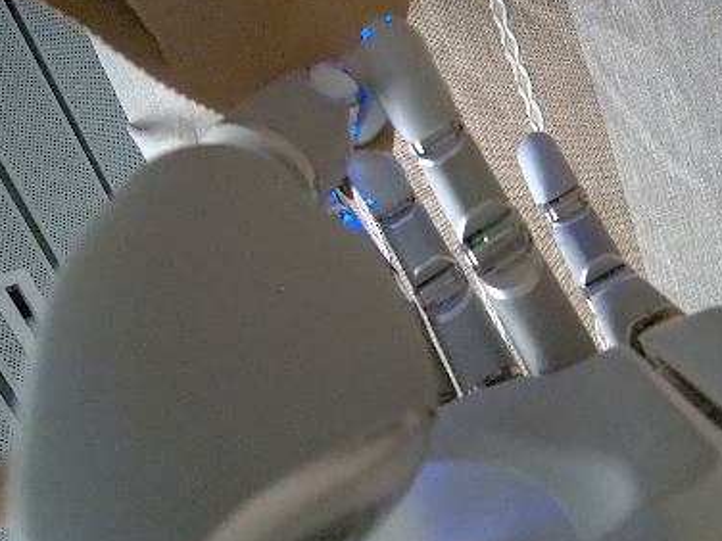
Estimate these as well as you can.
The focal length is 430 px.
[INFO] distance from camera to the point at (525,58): 35.9 cm
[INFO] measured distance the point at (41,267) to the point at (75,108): 42.4 cm
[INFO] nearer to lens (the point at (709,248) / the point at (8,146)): the point at (709,248)
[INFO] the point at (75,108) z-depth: 135.7 cm
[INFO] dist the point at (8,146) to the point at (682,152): 145.1 cm
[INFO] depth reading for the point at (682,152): 31.5 cm
